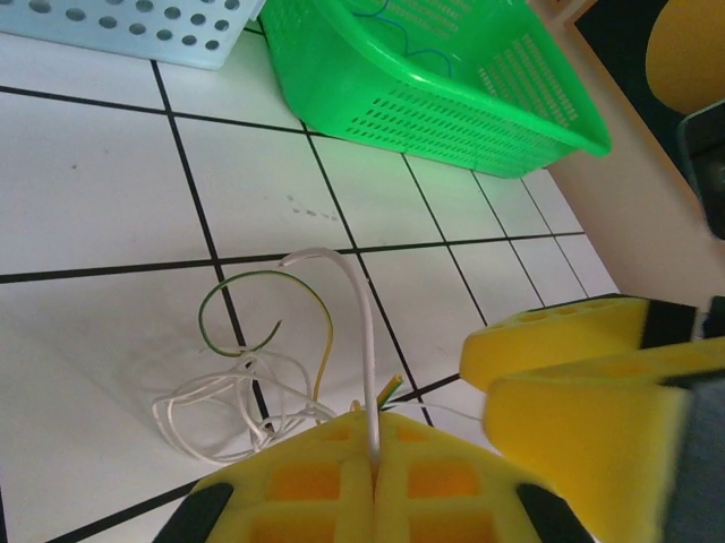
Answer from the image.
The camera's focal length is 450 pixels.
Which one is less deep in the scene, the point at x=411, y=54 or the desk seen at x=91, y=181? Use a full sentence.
Depth-wise, of the point at x=411, y=54 and the desk seen at x=91, y=181, the nearer is the desk seen at x=91, y=181.

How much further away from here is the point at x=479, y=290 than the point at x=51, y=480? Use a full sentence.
Measured from the camera, the point at x=479, y=290 sits behind the point at x=51, y=480 by 210 millimetres.

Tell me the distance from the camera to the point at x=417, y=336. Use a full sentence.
Relative to the camera, the point at x=417, y=336 sits at a depth of 298 millimetres.

